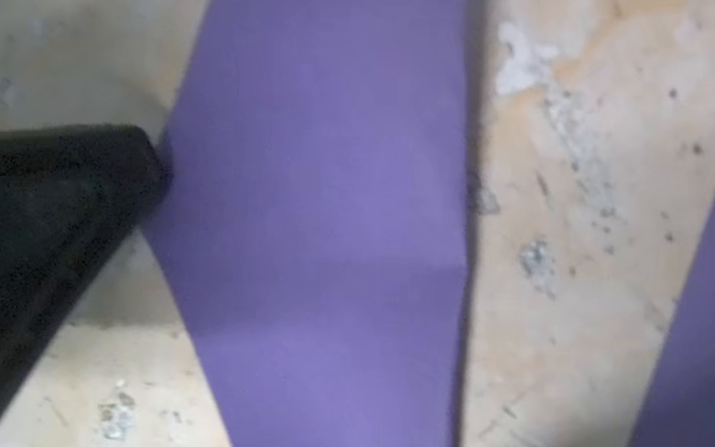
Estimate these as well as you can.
How far is the paper near (328, 181) from where the picture was taken? Roughly is fine.
=> Approx. 131 millimetres.
What's the spatial distance between point (380, 60) and point (13, 267)? Roughly is fine.
=> Approx. 83 millimetres.
how far away is point (166, 105) from the camera in this shot
Roughly is fine.
=> Approx. 161 millimetres.
